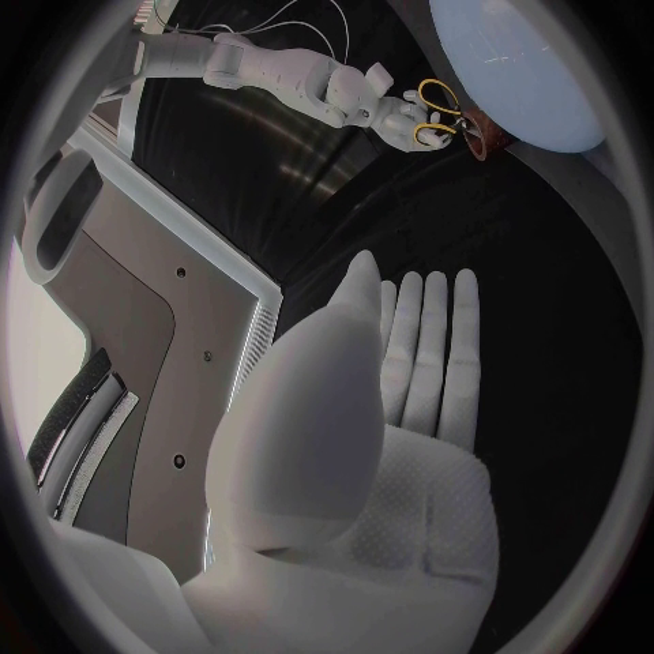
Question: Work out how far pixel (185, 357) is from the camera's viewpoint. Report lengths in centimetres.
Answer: 109.7 centimetres.

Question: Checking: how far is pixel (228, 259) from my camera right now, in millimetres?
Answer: 1458 millimetres.

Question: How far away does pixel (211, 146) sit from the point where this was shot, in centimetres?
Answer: 94.2 centimetres.

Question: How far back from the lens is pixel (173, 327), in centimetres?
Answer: 107.3 centimetres.

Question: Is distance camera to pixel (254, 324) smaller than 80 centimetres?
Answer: No.

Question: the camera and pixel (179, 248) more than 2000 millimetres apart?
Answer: No.

